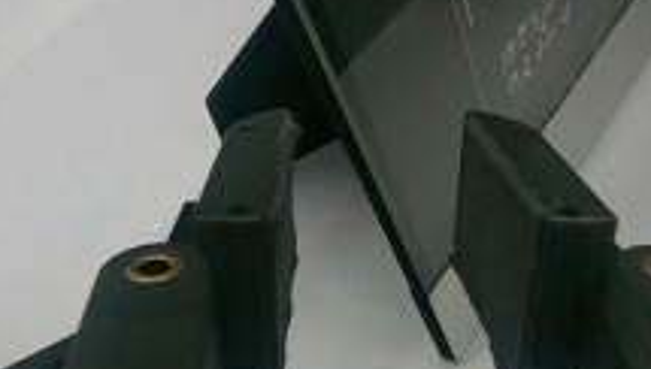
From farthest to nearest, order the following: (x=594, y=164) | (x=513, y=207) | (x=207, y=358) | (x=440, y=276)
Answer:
1. (x=594, y=164)
2. (x=440, y=276)
3. (x=513, y=207)
4. (x=207, y=358)

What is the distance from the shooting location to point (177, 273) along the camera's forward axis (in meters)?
0.076

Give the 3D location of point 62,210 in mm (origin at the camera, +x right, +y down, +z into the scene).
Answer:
(-93, 9, 232)

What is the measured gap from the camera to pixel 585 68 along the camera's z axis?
0.187 m

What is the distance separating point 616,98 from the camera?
0.208 metres

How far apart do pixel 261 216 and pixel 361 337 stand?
105 millimetres

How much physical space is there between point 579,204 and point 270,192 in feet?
0.128

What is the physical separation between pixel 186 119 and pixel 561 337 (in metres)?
0.196

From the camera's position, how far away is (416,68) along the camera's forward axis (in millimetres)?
131

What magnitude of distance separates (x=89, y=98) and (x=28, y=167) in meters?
0.040

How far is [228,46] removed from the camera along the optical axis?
27.9cm

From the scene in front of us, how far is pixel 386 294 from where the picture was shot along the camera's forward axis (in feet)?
0.605

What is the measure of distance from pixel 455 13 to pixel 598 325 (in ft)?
0.260

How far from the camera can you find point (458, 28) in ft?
0.454

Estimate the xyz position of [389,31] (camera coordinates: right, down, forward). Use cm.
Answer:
(1.2, -2.8, 12.3)

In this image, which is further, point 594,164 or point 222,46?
point 222,46

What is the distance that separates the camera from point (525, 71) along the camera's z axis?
0.162m

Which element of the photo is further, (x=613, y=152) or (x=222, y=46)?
(x=222, y=46)

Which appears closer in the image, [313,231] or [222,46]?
[313,231]

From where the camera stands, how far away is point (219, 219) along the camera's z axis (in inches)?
3.19

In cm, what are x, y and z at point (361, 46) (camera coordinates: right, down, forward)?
(0.6, -2.4, 11.5)

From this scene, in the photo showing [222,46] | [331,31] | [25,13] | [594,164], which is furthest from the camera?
[25,13]

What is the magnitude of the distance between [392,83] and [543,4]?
0.060m
